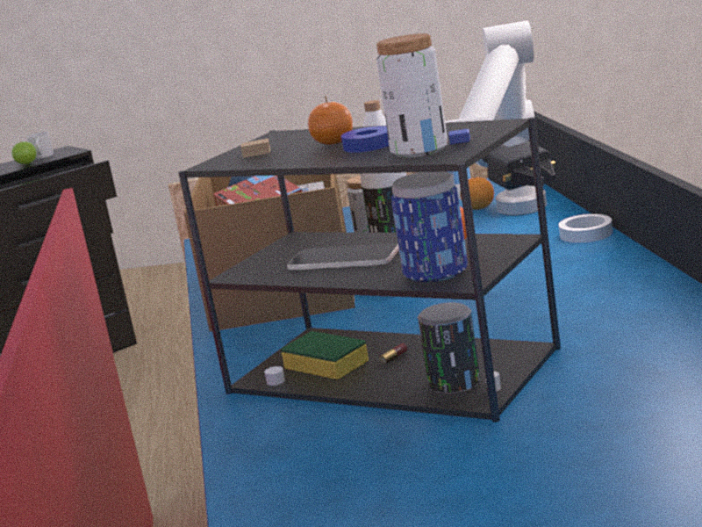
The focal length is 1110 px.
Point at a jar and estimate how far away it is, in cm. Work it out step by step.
Pixel: (411, 95)
Edge pixels: (402, 35), (421, 156)
Apparent size = sqrt((421 - 402)**2 + (156 - 35)**2) = 122 px
True size ~ 15.3 cm
Distance = focal length * true size / apparent size = 1110 * 15.3 / 122 = 139.2 cm
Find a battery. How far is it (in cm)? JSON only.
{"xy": [393, 353], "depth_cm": 167.1}
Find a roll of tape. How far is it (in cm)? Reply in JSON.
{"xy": [365, 139], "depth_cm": 149.8}
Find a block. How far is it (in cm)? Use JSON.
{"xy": [459, 136], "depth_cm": 145.2}
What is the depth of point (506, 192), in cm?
233.6
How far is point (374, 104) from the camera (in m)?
2.070
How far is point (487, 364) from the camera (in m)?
1.424
